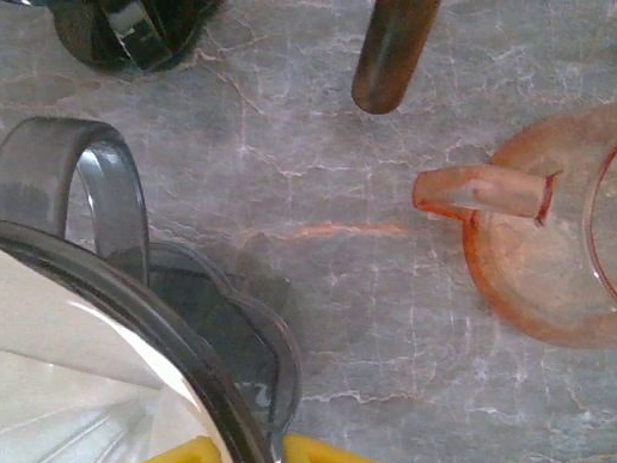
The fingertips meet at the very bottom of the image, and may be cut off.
the pink translucent dripper at column 554, row 253 left-right offset from the gripper axis:
13.8 cm right
the grey translucent dripper at column 50, row 134 vs the brown wooden handle gripper proximity:
the grey translucent dripper
forward reach from the gripper tips to the pink translucent dripper at column 554, row 253:
13.3 cm
